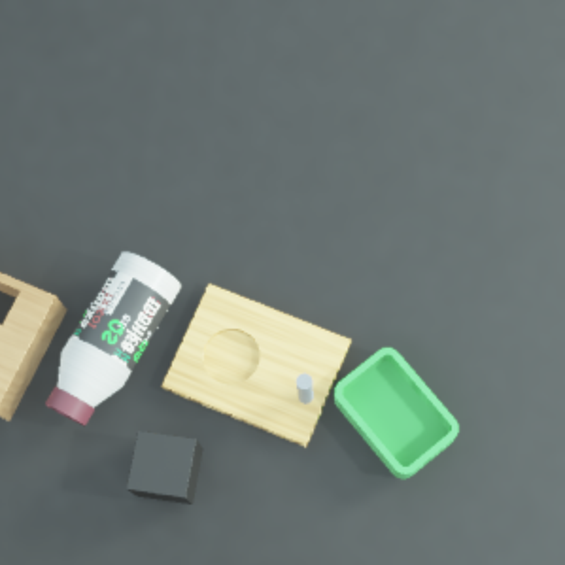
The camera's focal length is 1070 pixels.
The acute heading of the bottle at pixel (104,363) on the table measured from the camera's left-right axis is 62°.
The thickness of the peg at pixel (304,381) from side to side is 1 cm.
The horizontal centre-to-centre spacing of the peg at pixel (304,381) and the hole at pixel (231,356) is 6 cm.
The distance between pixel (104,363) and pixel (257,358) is 11 cm.
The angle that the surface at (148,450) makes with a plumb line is 90°.
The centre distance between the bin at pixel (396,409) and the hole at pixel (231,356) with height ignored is 12 cm.
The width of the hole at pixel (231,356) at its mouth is 4 cm.
